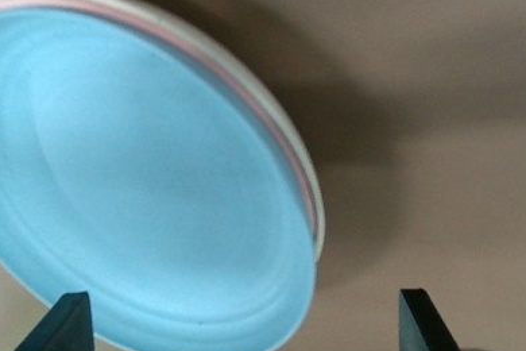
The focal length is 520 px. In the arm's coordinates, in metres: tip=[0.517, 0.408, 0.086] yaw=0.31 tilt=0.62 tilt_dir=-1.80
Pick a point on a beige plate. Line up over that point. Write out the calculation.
Beige plate: pixel (301, 153)
Going straight down, the gripper lands at: (293, 198)
Error right in the picture ≈ 0.000 m
Error up in the picture ≈ 0.015 m
Picture right, in the arm's axes = (cos(yaw), sin(yaw)) = (cos(0.31), sin(0.31)) = (0.952, 0.305)
Picture up, in the arm's axes = (-sin(yaw), cos(yaw)) = (-0.305, 0.952)
Move = error right × picture right + error up × picture up = 0.000 × (0.952, 0.305) + 0.015 × (-0.305, 0.952) = (-0.005, 0.014) m
Target = tip + move = (0.517, 0.408) + (-0.005, 0.014) = (0.512, 0.422) m
Length of the move = √((-0.005)² + 0.014²) = 0.015 m
Lined up before the move (within 0.02 m)? 0.015 < 0.02, so yes
